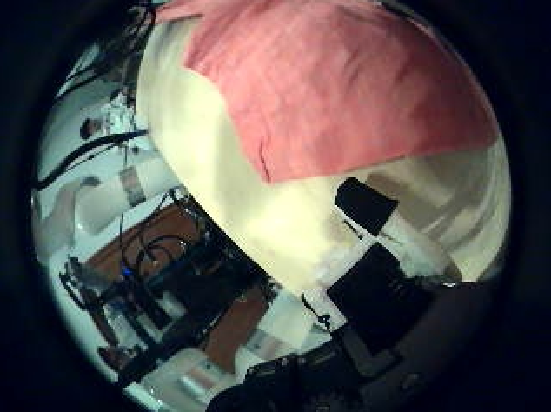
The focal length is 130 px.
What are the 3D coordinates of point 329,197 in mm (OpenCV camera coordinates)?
(41, -6, 94)

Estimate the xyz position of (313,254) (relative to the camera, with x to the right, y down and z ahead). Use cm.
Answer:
(4.1, 5.2, 13.2)

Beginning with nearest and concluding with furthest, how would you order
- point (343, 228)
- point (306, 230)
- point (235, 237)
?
point (343, 228)
point (306, 230)
point (235, 237)

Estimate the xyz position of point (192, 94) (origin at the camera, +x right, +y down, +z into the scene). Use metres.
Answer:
(-0.103, -0.138, 0.109)

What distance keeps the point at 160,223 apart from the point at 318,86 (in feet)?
5.594

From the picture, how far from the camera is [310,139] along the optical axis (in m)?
0.081

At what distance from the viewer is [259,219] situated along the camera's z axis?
15.0cm

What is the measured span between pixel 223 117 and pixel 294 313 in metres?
0.304

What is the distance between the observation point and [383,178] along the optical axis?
6.8 centimetres

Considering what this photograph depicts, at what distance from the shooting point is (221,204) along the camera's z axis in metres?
0.180

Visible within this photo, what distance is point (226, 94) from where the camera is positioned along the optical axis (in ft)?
0.298

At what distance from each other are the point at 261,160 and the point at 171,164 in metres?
0.251

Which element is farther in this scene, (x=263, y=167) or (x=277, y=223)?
(x=277, y=223)

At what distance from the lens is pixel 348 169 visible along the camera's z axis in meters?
0.078

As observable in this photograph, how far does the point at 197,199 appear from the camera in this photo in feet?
0.724

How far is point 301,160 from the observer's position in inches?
3.62

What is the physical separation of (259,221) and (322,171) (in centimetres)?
9.2

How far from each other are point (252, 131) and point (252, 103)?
23mm

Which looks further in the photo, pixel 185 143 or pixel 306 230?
pixel 185 143

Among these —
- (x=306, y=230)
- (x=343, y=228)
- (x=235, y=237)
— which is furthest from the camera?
(x=235, y=237)

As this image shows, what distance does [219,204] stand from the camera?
0.599ft

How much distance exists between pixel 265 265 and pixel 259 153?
16.8 centimetres

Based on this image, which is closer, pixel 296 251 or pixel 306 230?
pixel 306 230
